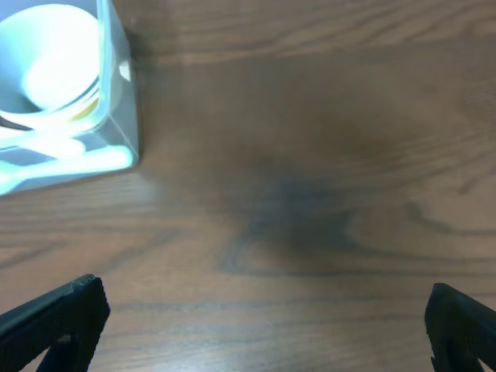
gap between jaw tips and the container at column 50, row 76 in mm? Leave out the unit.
351
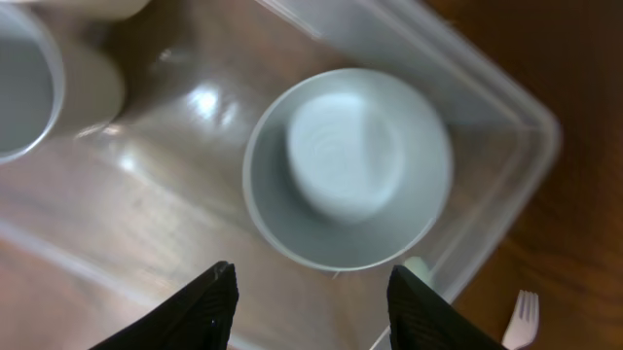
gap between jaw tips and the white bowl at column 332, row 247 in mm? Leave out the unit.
121
